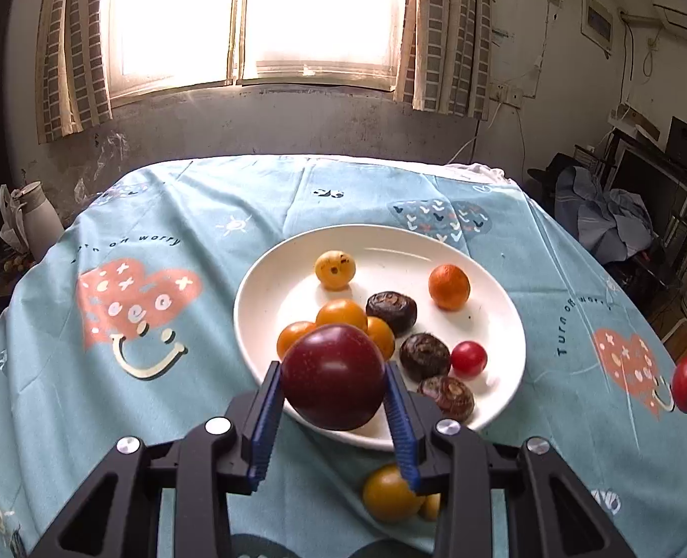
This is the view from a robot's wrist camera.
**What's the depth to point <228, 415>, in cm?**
8.2

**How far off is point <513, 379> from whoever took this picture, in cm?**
20.5

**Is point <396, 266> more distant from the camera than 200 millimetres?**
Yes.

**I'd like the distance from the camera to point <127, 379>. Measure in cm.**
19.5

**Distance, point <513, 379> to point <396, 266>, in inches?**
7.1

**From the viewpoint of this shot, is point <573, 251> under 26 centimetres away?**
No.

